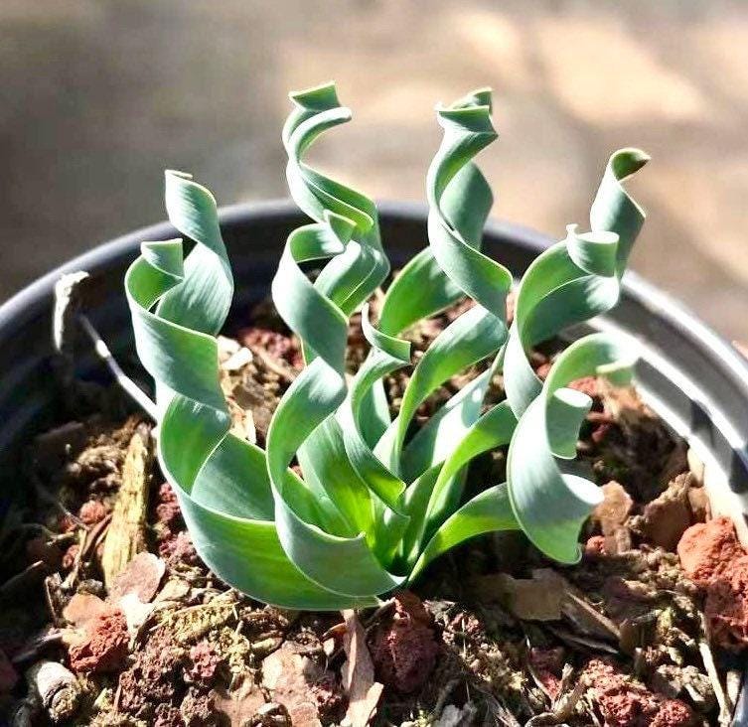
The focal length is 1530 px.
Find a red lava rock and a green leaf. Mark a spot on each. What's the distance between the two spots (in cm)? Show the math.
Red lava rock: at (405, 646), depth ≈ 29.6 cm
Green leaf: at (536, 459), depth ≈ 24.0 cm
Offset across the image ≈ 4.4 cm
Depth offset = 29.6 − 24.0 = 5.6 cm
Distance = √(offset across the image² + depth offset²) = √(4.4² + 5.6²) = 7.1 cm
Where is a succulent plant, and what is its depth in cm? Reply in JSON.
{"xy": [344, 418], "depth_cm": 29.4}
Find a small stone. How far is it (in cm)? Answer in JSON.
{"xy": [669, 514], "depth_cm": 32.3}
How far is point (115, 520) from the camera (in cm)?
32.3
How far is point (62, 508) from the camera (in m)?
0.329
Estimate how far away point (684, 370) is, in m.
0.340
